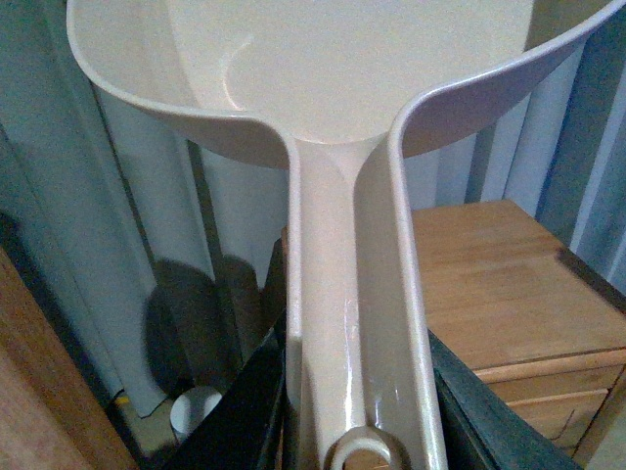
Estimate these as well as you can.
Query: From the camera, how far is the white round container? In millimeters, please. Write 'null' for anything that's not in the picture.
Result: About 878 mm
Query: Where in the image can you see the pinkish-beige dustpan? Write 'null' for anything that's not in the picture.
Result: (341, 89)
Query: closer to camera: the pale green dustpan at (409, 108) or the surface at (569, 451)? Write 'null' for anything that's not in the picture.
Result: null
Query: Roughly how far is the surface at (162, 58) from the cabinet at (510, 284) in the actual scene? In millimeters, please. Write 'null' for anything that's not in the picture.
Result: About 583 mm
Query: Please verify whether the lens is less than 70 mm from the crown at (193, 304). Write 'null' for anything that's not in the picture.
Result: null
